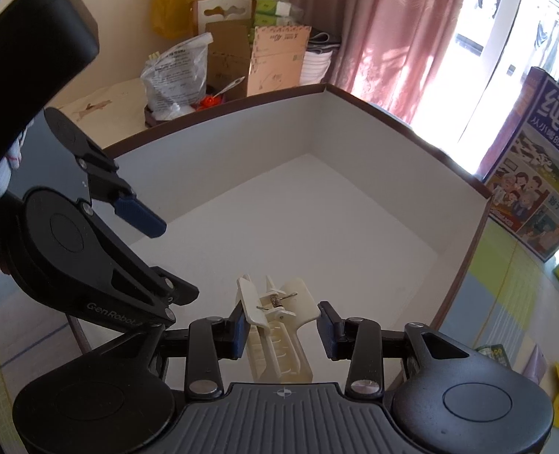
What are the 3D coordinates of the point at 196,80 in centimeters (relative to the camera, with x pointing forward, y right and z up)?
(90.4, -31.0, 55.3)

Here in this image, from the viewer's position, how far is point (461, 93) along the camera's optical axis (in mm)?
1088

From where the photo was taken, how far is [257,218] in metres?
0.30

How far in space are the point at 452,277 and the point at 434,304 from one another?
1.04 inches

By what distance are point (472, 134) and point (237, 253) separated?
1512mm

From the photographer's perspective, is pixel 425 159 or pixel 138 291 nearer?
pixel 138 291

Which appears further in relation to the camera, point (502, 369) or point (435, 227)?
point (435, 227)

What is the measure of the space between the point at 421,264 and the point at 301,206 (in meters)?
0.16

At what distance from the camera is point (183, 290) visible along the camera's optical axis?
16.2 centimetres

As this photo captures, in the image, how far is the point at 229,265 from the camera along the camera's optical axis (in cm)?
26.2

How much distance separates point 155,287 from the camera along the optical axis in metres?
0.13

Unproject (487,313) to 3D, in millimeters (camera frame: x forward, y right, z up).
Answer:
(264, 263, -106)

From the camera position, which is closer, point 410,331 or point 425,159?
point 410,331

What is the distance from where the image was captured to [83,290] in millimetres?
78

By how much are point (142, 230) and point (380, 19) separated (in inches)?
58.76

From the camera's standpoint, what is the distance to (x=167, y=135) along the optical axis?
0.21 meters

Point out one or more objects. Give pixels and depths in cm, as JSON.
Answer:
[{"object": "table", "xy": [506, 281], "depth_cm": 30.1}, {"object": "cream plastic clip", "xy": [277, 318], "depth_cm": 12.5}]

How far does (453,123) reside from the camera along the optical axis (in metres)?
1.21
